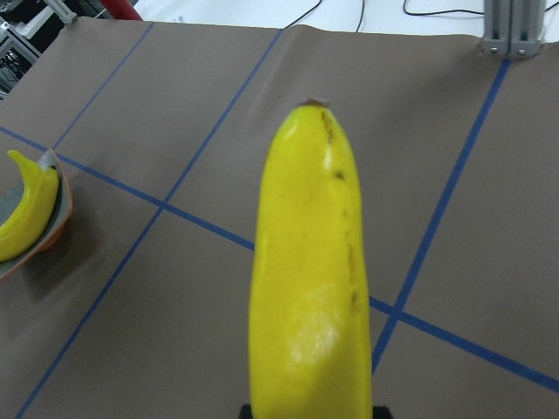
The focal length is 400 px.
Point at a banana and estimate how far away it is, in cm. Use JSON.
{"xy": [300, 383], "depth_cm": 13.0}
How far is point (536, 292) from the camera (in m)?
0.38
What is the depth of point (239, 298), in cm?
51.0
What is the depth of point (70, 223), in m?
0.73
